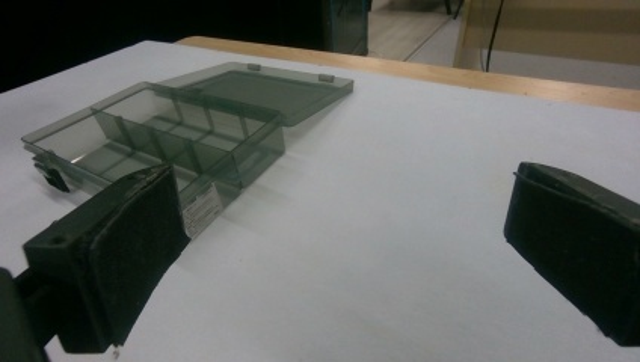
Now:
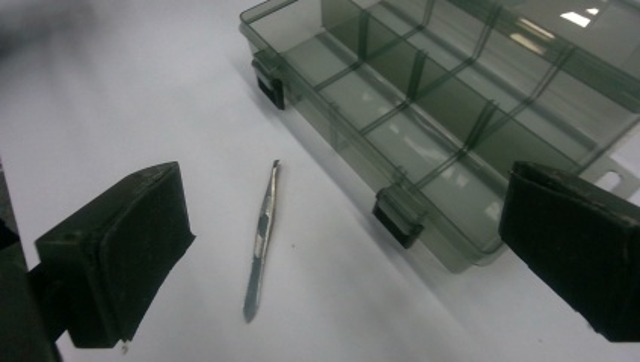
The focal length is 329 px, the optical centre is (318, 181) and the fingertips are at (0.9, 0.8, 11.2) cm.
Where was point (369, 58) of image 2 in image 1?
[141, 147]
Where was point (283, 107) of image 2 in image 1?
[67, 190]
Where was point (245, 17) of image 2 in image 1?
[28, 139]
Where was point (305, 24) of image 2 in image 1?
[91, 139]
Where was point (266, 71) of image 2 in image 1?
[43, 166]
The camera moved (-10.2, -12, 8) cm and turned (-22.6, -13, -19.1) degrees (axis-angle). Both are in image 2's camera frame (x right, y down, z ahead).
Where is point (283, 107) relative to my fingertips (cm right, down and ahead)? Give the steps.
Match in image 1: (67, 190)
Lens distortion: small
With the camera's turn undone = (67, 190) rotated by (22.6, 13, 19.1) degrees = (180, -7)
Disparity in y = -7 - 107 = -114 px
Pixels from centre = -7 - 181 = -188 px
Depth = (focal length * move down - pixels from centre * move ahead) / disparity = (329 * (-12) - (-188) * 8) / (-114) = (-3948 - (-1504)) / (-114) = -2444 / (-114) = 21.4 cm
Right of the camera = (x - centre x) * depth / focal length = (283 - 318) * 21.4 / 329 = -2.3 cm
Down from the camera = (y - centre y) * depth / focal length = (107 - 181) * 21.4 / 329 = -4.8 cm
From the fingertips = (right, down, depth) - fingertips = (-2.3, -4.8, 21.4) - (0.9, 0.8, 11.2) = (-3.2, -5.6, 10.2) cm
Between the fingers? no
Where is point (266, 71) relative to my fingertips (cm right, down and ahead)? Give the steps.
Match in image 1: (43, 166)
Lens distortion: small
With the camera's turn undone = (43, 166) rotated by (22.6, 13, 19.1) degrees = (162, -40)
Disparity in y = -40 - 71 = -111 px
Pixels from centre = -40 - 181 = -221 px
Depth = (focal length * move down - pixels from centre * move ahead) / disparity = (329 * (-12) - (-221) * 8) / (-111) = (-3948 - (-1768)) / (-111) = -2180 / (-111) = 19.6 cm
Right of the camera = (x - centre x) * depth / focal length = (266 - 318) * 19.6 / 329 = -3.1 cm
Down from the camera = (y - centre y) * depth / focal length = (71 - 181) * 19.6 / 329 = -6.6 cm
From the fingertips = (right, down, depth) - fingertips = (-3.1, -6.6, 19.6) - (0.9, 0.8, 11.2) = (-4.0, -7.4, 8.4) cm
Between the fingers? no
